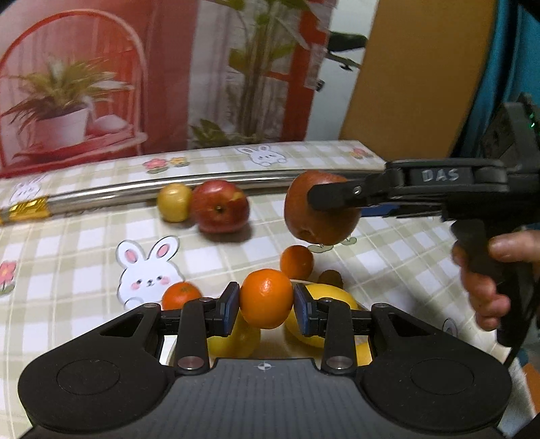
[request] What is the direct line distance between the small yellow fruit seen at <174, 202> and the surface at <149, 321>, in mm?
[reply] 216
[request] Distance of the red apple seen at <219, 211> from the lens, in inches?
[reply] 10.2
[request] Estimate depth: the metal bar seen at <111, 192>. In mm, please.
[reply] 286
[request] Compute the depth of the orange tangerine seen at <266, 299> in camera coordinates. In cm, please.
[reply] 13.3
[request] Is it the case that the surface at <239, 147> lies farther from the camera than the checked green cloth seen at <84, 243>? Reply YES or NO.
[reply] YES.
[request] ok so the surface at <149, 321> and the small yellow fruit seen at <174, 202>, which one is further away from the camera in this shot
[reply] small yellow fruit seen at <174, 202>
